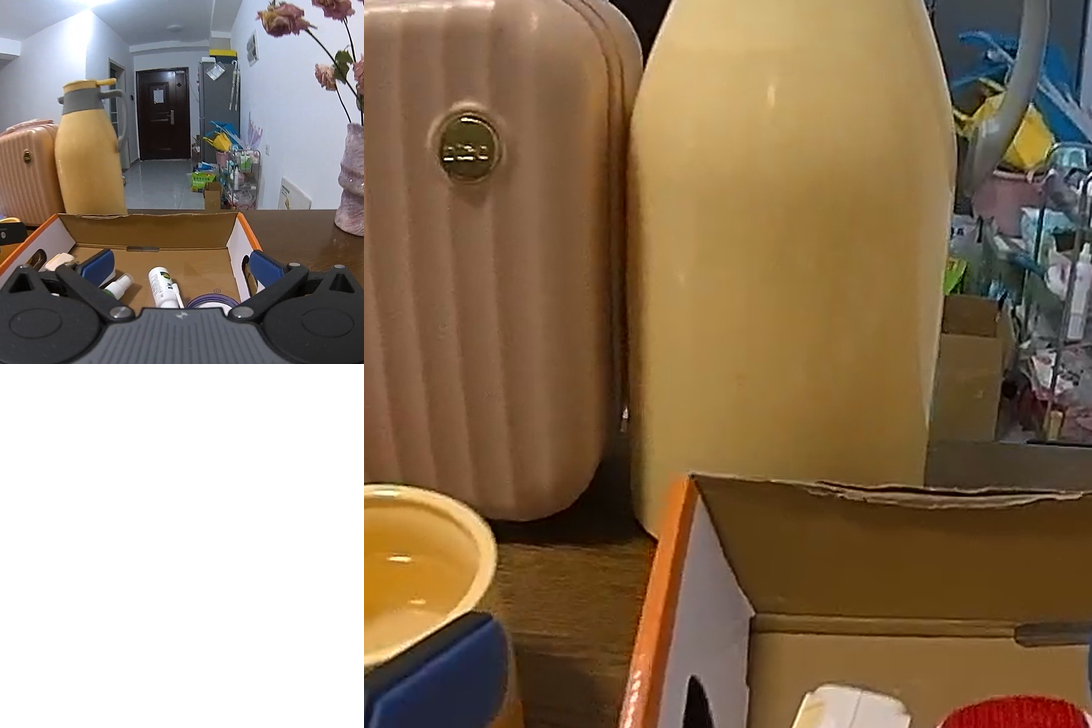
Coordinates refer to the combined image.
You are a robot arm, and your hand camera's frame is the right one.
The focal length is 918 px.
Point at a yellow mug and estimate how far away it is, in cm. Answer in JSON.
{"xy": [364, 605], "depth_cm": 29.2}
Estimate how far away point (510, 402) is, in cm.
36.4
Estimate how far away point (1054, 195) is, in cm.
210.5
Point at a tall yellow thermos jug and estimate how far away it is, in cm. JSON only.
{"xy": [794, 164], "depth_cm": 33.1}
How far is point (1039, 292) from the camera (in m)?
2.16
